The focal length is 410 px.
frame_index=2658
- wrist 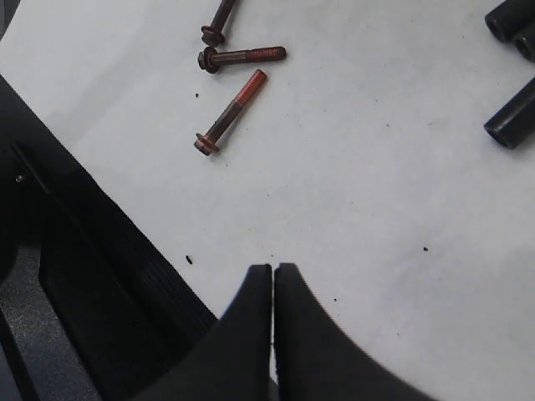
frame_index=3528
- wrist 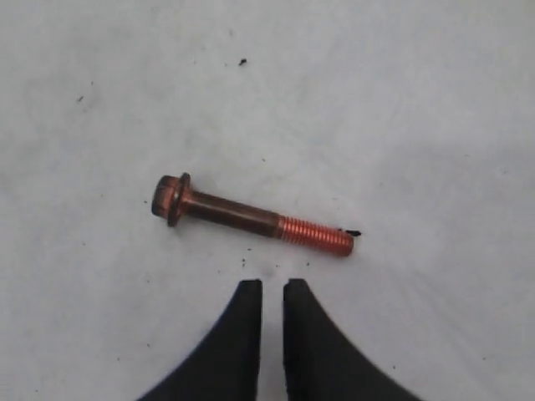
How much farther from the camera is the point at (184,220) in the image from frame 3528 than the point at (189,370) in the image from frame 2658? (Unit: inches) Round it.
4 in.
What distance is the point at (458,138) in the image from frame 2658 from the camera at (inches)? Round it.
9 in.
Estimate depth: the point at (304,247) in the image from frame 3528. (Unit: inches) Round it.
6 in.
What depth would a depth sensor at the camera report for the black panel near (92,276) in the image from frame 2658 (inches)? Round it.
14 in.
